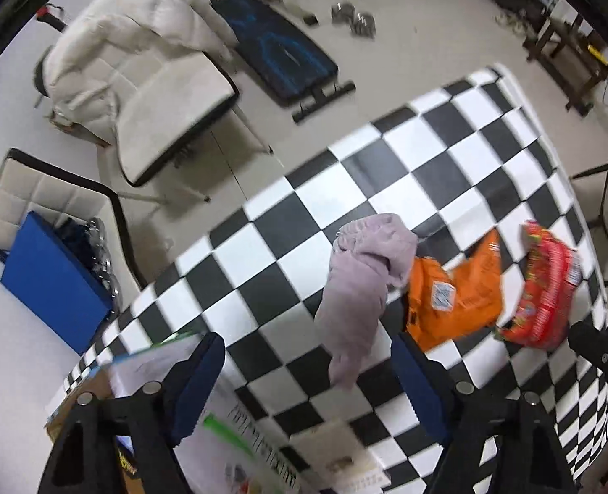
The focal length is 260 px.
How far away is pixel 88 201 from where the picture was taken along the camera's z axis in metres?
0.613

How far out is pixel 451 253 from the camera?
0.183 metres

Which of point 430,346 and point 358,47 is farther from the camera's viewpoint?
point 358,47

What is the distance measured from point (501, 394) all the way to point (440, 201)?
193mm

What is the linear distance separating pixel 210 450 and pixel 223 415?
0.041 meters

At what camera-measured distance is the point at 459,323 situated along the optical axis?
13.8 cm

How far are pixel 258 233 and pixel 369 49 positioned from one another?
1.271 m

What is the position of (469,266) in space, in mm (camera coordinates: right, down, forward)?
(112, 11, 148)

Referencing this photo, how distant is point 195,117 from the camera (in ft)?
2.000

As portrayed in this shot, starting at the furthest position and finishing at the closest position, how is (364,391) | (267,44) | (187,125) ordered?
(267,44) > (187,125) > (364,391)

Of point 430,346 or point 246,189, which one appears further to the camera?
point 246,189

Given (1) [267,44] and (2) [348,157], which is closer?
(2) [348,157]

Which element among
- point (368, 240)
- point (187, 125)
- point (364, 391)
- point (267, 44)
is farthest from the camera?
point (267, 44)

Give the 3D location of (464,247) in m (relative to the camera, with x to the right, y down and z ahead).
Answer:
(0.131, -0.001, 0.181)

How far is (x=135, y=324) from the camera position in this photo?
0.236 metres

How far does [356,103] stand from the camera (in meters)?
0.952

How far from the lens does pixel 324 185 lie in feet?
0.678

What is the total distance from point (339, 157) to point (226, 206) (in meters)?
0.907

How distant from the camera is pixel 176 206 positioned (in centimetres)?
109.0

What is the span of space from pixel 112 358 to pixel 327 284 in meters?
0.302

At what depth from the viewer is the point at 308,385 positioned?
0.198 meters

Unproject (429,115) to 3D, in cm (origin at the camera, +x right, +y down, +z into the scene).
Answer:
(11.3, -12.1, 19.2)

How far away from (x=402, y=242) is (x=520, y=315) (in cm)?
13.6
